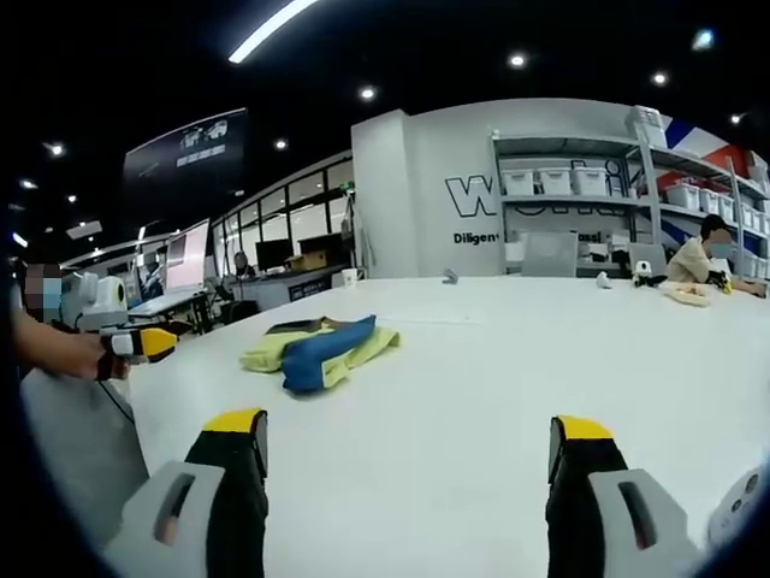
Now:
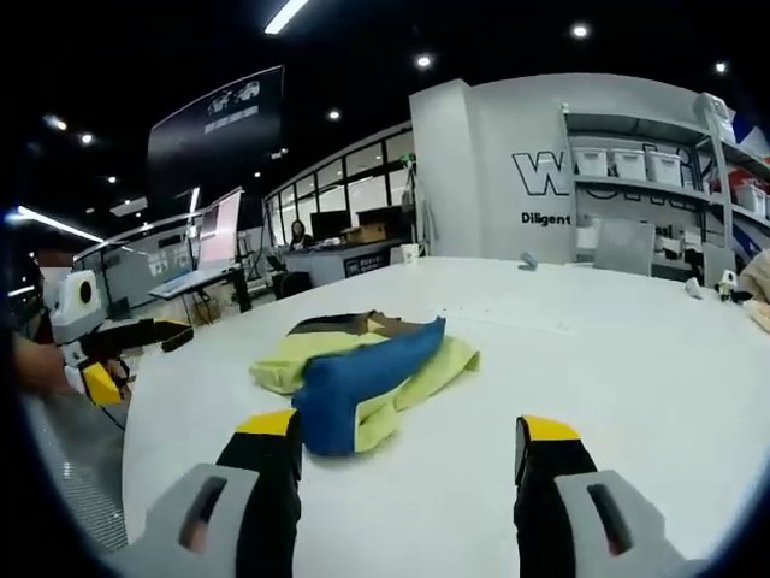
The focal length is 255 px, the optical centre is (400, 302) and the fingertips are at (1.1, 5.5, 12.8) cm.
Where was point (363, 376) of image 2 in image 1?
[325, 347]
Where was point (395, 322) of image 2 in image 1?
[340, 323]
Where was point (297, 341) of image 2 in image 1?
[272, 338]
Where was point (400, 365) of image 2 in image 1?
[347, 340]
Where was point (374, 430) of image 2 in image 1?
[334, 375]
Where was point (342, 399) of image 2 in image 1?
[312, 359]
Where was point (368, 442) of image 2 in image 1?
[331, 382]
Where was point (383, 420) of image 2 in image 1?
[339, 370]
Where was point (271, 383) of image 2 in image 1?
[257, 366]
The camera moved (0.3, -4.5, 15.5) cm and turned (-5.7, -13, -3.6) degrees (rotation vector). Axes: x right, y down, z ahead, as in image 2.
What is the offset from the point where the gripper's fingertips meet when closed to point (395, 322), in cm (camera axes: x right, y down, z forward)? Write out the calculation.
Same point in image 1: (340, 323)
Lens distortion: small
With the camera's turn undone = (340, 323) rotated by (5.7, 13, 3.6) degrees = (399, 295)
Shift in y = 295 - 322 = -27 px
Pixels from centre = 295 - 302 = -7 px
Depth = (focal length * move down - pixels from centre * move ahead) / shift = (255 * (-4.5) - (-7) * 15.5) / (-27) = (-1147.5 - (-108.5)) / (-27) = -1039 / (-27) = 38.5 cm
Right of the camera = (x - centre x) * depth / focal length = (395 - 400) * 38.5 / 255 = -0.8 cm
Down from the camera = (y - centre y) * depth / focal length = (322 - 302) * 38.5 / 255 = 3.0 cm
From the fingertips = (right, down, depth) - fingertips = (-0.8, 3.0, 38.5) - (1.1, 5.5, 12.8) = (-1.9, -2.5, 25.7) cm
Between the fingers? no
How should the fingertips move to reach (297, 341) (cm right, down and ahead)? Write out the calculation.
Same point in image 1: (272, 338)
Lens distortion: too large to triangulate
Depth ~ 33.8 cm
Right of the camera ~ -14.6 cm
Down from the camera ~ 5.6 cm
From the fingertips = (right, down, depth) - fingertips = (-14.6, 5.6, 33.8) - (1.1, 5.5, 12.8) = (-15.7, 0.1, 21.0) cm
Between the fingers? no
